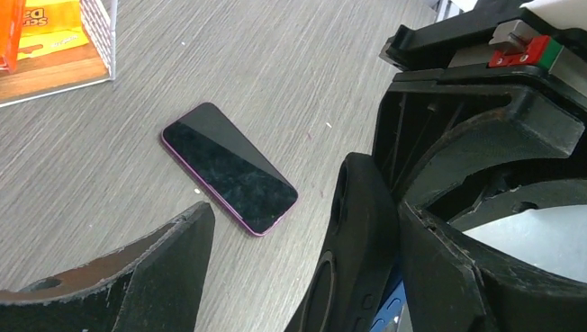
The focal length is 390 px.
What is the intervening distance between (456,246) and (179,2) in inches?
18.01

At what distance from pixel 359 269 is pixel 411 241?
0.04 metres

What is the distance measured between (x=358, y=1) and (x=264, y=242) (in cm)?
41.3

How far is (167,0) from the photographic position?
455 millimetres

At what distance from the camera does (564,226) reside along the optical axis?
61.6 centimetres

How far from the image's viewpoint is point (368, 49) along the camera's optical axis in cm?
57.1

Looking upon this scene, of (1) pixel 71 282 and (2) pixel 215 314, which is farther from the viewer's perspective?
(2) pixel 215 314

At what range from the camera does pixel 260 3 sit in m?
0.52

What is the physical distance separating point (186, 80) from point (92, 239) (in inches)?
7.40

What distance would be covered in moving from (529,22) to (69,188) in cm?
36.2

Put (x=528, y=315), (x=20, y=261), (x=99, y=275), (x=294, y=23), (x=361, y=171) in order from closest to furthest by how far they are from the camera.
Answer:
(x=528, y=315)
(x=99, y=275)
(x=361, y=171)
(x=20, y=261)
(x=294, y=23)

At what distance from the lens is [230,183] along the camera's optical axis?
0.40 metres

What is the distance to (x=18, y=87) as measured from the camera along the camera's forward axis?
13.67 inches

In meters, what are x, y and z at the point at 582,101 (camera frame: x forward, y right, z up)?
(0.096, 0.075, 0.017)

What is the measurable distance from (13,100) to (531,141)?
398 millimetres

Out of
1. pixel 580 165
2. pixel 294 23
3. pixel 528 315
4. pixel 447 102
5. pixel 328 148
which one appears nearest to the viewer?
pixel 528 315

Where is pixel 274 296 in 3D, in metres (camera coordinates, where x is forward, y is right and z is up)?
(0.386, -0.019, -0.129)

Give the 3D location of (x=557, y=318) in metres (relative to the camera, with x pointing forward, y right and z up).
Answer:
(0.052, 0.037, -0.021)

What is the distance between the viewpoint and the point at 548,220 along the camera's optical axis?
0.60m

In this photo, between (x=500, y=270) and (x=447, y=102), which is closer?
(x=500, y=270)

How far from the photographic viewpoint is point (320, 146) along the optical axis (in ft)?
1.55

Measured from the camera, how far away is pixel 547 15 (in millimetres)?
96

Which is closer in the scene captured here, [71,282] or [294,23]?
[71,282]
